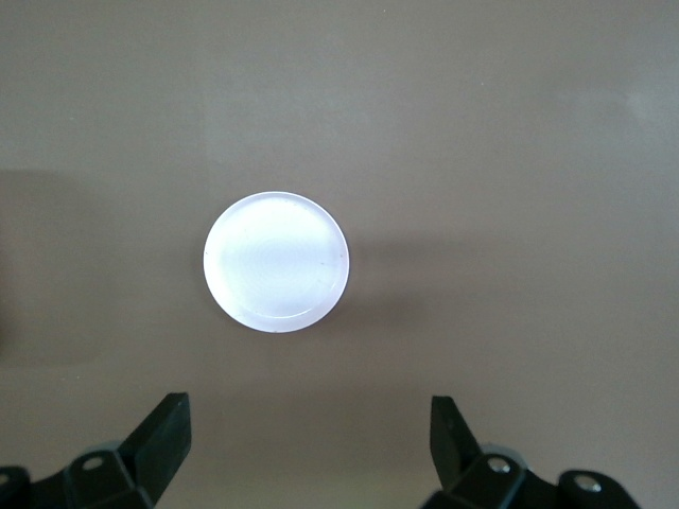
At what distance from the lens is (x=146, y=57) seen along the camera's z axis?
48.6 centimetres

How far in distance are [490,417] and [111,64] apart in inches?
27.30

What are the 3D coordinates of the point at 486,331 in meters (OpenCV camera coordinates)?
(0.205, 0.107, 0.581)

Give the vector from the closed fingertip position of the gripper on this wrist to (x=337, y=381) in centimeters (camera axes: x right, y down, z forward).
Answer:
(0.5, 11.7, 41.8)

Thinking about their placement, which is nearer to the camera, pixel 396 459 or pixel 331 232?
pixel 331 232

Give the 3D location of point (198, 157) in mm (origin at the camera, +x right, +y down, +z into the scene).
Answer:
(-179, -124, 512)

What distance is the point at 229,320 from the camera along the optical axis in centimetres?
55.6

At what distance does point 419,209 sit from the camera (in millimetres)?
542

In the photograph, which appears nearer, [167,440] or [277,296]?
[167,440]

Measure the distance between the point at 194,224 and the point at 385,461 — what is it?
440 millimetres

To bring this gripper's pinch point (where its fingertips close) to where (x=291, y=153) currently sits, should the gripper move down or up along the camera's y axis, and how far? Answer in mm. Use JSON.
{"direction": "up", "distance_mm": 190}

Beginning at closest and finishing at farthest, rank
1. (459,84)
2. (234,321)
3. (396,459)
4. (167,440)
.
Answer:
(167,440), (459,84), (234,321), (396,459)

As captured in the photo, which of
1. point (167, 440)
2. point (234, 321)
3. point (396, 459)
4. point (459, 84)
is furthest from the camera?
point (396, 459)

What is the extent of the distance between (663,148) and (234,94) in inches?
22.29

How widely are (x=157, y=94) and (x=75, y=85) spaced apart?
9.6 cm

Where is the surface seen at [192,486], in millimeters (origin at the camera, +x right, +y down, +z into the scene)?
(-221, 340, 601)

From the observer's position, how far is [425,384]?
0.59 m

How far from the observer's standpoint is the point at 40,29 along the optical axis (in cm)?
47.3

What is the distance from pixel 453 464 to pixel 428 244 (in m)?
0.45

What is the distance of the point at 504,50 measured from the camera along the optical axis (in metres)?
0.51

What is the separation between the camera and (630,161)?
546mm

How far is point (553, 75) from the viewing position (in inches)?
20.40

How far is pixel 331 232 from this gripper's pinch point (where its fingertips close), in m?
0.38

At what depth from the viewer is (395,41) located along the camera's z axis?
0.50 metres

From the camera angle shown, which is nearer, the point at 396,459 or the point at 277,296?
the point at 277,296

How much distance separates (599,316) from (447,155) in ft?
1.07

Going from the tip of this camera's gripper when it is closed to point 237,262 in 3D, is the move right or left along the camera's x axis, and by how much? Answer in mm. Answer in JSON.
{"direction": "left", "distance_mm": 127}
